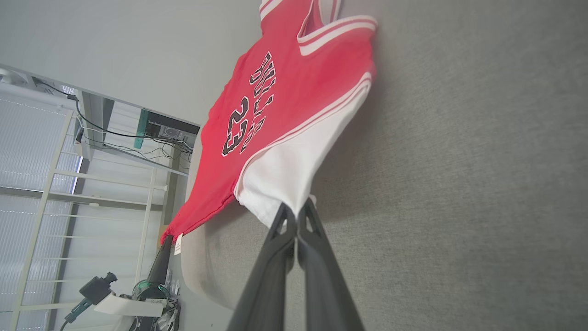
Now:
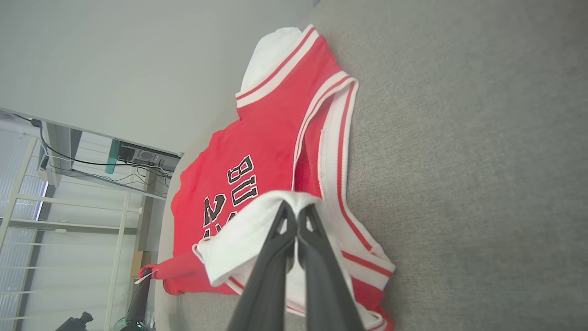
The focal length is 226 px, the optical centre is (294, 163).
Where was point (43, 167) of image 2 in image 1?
[78, 140]
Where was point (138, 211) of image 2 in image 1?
[163, 188]
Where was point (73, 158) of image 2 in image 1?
[106, 129]
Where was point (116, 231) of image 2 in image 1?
[144, 206]
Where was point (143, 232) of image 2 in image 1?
[168, 209]
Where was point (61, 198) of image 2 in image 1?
[94, 174]
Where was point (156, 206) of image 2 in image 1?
[180, 183]
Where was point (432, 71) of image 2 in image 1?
out of view
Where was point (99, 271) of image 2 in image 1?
[129, 242]
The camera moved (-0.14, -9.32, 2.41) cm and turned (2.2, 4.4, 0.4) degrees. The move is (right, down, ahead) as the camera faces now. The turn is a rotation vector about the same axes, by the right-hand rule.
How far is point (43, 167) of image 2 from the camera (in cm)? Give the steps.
Match in image 1: (78, 140)
Lens distortion: too large to triangulate
Depth by eye ~ 105.0 cm
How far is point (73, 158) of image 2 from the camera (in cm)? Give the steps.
Match in image 1: (106, 129)
Lens distortion: too large to triangulate
Depth by eye ~ 103.5 cm
